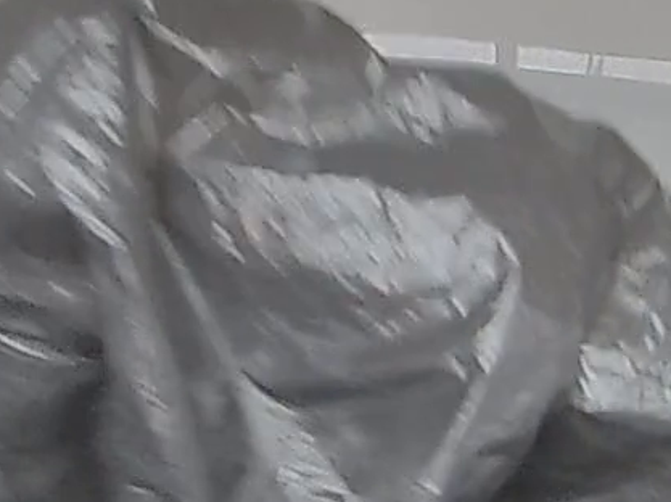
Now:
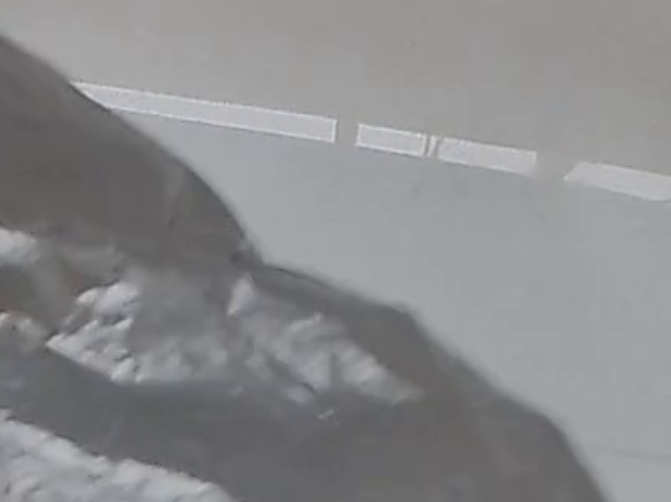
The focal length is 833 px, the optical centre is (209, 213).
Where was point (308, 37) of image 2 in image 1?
out of view
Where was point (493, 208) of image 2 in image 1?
[655, 128]
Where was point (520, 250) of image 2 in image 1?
out of view
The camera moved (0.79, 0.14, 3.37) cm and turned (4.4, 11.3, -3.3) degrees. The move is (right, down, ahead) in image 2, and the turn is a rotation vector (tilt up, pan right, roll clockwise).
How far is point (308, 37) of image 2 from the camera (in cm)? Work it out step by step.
Same point in image 1: out of view, so can't triangulate
Depth ≈ 33.4 cm
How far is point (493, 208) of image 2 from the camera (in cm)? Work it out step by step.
Same point in image 1: (655, 128)
Lens distortion: too large to triangulate
Depth ≈ 31.1 cm
